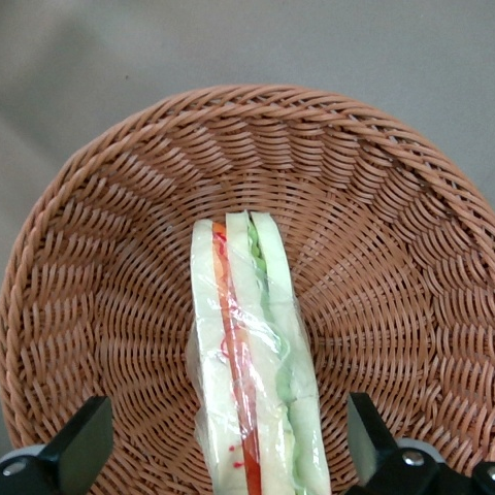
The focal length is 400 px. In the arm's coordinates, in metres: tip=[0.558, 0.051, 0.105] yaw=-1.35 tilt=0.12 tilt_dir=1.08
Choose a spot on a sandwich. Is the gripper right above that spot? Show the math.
Sandwich: at (252, 361)
Going straight down, the gripper lands at: (230, 374)
Gap right in the picture ~ 0.009 m
Gap up in the picture ~ 0.004 m
Picture right, in the arm's axes = (cos(yaw), sin(yaw)) = (cos(-1.35), sin(-1.35)) = (0.219, -0.976)
Picture up, in the arm's axes = (-sin(yaw), cos(yaw)) = (0.976, 0.219)
Move = gap right * picture right + gap up * picture up = 0.009 * (0.219, -0.976) + 0.004 * (0.976, 0.219) = (0.006, -0.008) m
Target = tip + move = (0.558, 0.051) + (0.006, -0.008) = (0.564, 0.043) m
Distance to move = sqrt(0.006**2 + (-0.008)**2) = 0.010 m
Lined up (within 0.02 m)? 0.010 < 0.02, so yes
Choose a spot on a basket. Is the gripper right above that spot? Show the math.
Basket: at (79, 268)
Going straight down, the gripper lands at: (230, 374)
Gap right in the picture ~ -0.106 m
Gap up in the picture ~ 0.036 m
Picture right, in the arm's axes = (cos(yaw), sin(yaw)) = (cos(-1.35), sin(-1.35)) = (0.219, -0.976)
Picture up, in the arm's axes = (-sin(yaw), cos(yaw)) = (0.976, 0.219)
Move = gap right * picture right + gap up * picture up = -0.106 * (0.219, -0.976) + 0.036 * (0.976, 0.219) = (0.012, 0.111) m
Target = tip + move = (0.558, 0.051) + (0.012, 0.111) = (0.570, 0.162) m
Distance to move = sqrt(0.012**2 + 0.111**2) = 0.112 m
Lined up (within 0.02 m)? 0.112 >= 0.02, so no
